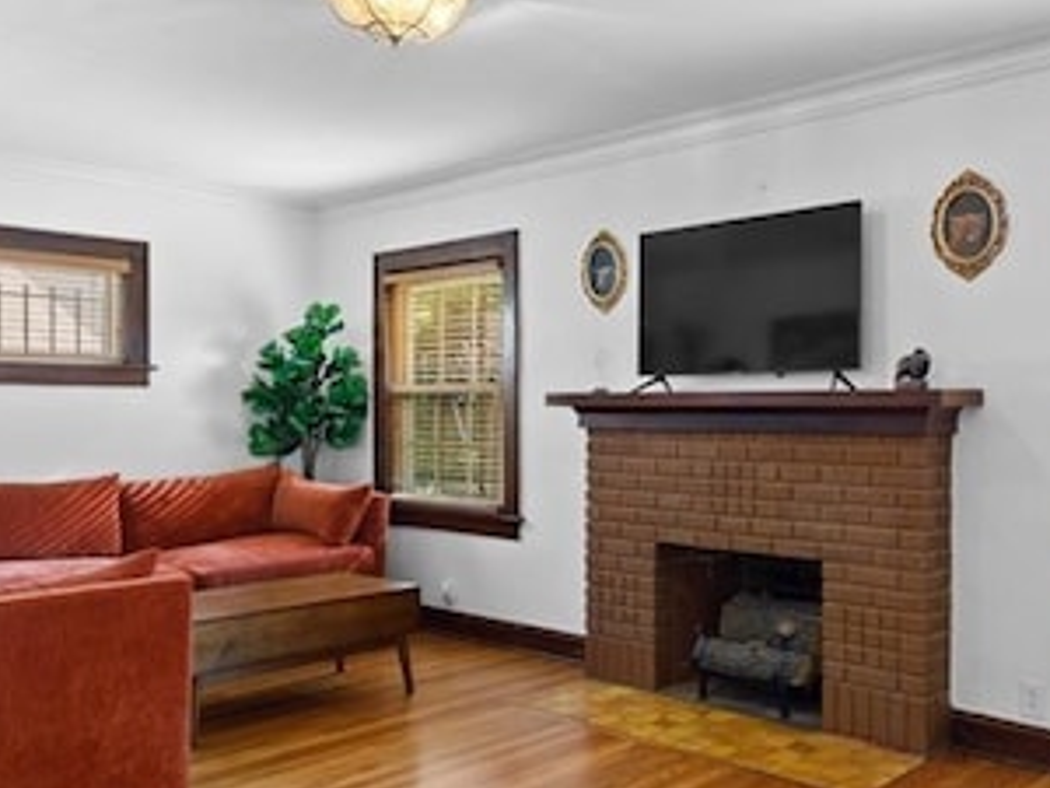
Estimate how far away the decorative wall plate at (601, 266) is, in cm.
514.5
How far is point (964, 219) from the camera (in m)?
3.922
